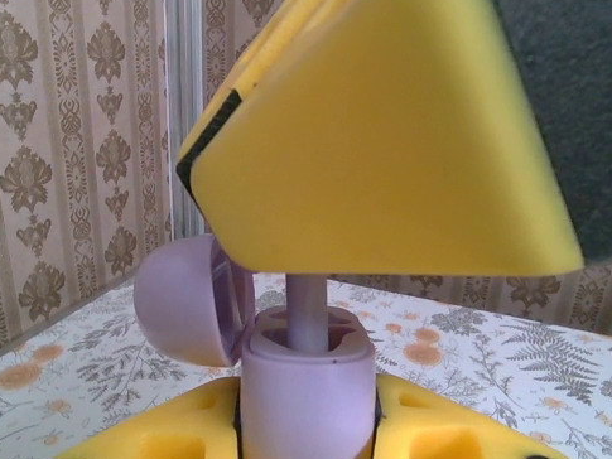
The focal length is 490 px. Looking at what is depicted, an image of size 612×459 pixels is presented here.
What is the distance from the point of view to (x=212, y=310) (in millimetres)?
68

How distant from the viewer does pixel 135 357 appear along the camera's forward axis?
0.502m

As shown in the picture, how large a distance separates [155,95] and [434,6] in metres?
0.742

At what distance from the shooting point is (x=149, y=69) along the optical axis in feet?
2.291

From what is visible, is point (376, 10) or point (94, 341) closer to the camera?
point (376, 10)

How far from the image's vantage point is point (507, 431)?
70 mm

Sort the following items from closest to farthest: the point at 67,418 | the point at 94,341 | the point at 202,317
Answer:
the point at 202,317 < the point at 67,418 < the point at 94,341

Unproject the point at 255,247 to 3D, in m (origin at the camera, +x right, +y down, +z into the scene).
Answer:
(-0.006, 0.002, 0.058)

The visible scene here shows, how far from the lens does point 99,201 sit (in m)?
0.643

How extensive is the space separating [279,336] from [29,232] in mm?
563

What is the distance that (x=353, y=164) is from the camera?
1.89 inches

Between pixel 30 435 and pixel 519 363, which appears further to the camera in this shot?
pixel 519 363

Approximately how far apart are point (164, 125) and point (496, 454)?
29.63 inches

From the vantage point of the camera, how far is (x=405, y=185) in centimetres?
4.7

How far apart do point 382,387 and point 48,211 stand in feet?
1.893

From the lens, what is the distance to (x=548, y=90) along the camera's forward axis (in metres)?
0.042

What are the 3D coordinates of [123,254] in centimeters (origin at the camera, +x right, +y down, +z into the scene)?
(-26.7, 3.6, 70.9)

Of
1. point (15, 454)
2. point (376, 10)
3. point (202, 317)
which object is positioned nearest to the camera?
point (376, 10)

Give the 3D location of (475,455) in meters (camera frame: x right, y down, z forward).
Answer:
(0.023, 0.031, 0.068)

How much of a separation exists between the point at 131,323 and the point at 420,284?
40.9 cm

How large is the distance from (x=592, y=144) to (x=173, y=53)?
29.94 inches

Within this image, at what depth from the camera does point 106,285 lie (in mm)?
681

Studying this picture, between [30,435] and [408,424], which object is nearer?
[408,424]
